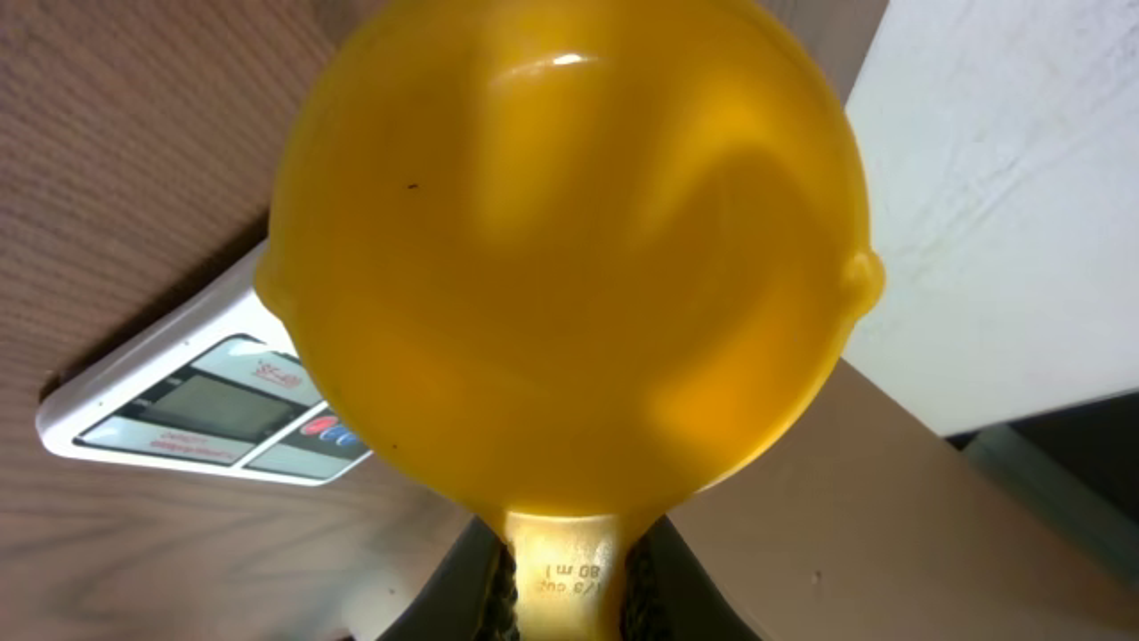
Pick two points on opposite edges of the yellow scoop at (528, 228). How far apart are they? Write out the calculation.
True span ~ 8.2 cm
Opposite edges: (331, 65), (778, 436)
Apparent span = sqrt((778 - 331)**2 + (436 - 65)**2) = 581 px
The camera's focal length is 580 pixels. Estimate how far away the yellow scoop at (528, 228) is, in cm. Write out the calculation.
Depth = focal length * true span / apparent span = 580 * 8.2 / 581 = 8.2 cm
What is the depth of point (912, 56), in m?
0.44
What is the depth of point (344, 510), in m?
0.39
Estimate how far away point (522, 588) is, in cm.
7.9
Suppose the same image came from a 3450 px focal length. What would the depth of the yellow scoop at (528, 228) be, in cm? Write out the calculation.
Depth = focal length * true span / apparent span = 3450 * 8.2 / 581 = 48.7 cm
